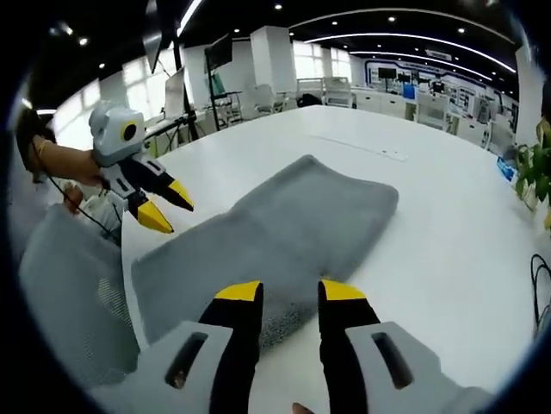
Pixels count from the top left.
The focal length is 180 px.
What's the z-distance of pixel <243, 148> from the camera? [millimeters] 518 millimeters
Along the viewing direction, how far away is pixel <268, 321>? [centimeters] 14 centimeters
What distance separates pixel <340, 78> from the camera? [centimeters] 236 centimeters
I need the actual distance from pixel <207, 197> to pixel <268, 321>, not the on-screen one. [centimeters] 26 centimeters
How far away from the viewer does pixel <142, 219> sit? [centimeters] 16 centimeters
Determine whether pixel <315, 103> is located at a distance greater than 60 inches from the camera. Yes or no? yes
